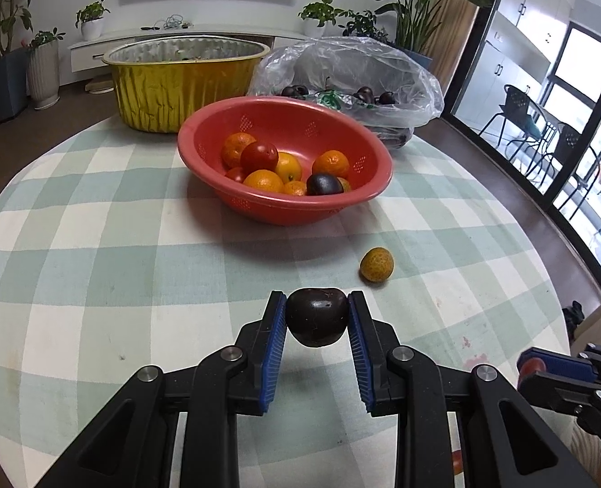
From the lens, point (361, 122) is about 32.3 cm away.
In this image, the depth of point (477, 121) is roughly 235.9 cm.
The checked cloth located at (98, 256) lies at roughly 17.8 cm from the camera.
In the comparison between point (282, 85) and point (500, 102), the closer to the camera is point (282, 85).
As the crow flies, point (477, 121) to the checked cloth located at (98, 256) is 327.5 cm.
